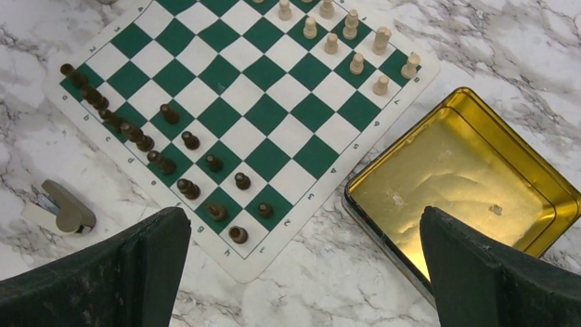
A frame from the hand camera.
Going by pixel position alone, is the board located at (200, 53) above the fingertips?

yes

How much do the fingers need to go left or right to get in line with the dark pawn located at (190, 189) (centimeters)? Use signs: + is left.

+12.1

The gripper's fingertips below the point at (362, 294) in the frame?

no

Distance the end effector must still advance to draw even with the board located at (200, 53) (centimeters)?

32.2

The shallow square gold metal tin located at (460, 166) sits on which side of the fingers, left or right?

right

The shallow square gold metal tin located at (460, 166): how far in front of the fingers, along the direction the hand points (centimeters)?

19.9

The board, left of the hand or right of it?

left

